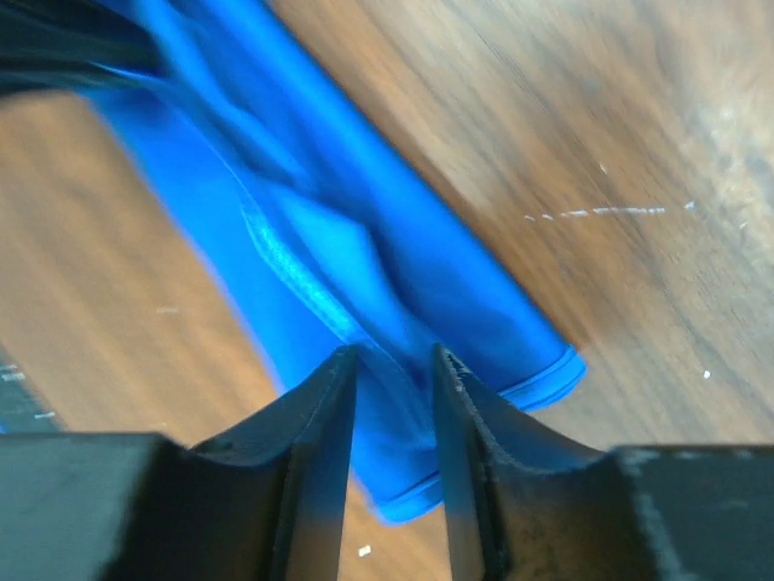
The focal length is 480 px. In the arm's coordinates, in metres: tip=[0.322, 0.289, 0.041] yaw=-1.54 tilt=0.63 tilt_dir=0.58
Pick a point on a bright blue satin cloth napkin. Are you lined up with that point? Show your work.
Bright blue satin cloth napkin: pixel (331, 248)
Where the gripper would land, going straight down: (394, 352)
Error right in the picture ~ -0.022 m
Error up in the picture ~ 0.031 m
Picture right, in the arm's axes = (cos(yaw), sin(yaw)) = (cos(-1.54), sin(-1.54)) = (0.031, -1.000)
Picture up, in the arm's axes = (-sin(yaw), cos(yaw)) = (1.000, 0.031)
Move = error right * picture right + error up * picture up = -0.022 * (0.031, -1.000) + 0.031 * (1.000, 0.031) = (0.030, 0.023) m
New position = tip + move = (0.322, 0.289) + (0.030, 0.023) = (0.352, 0.312) m
Length of the move = sqrt(0.030**2 + 0.023**2) = 0.038 m
Lined up (within 0.02 m)? 0.038 >= 0.02, so no
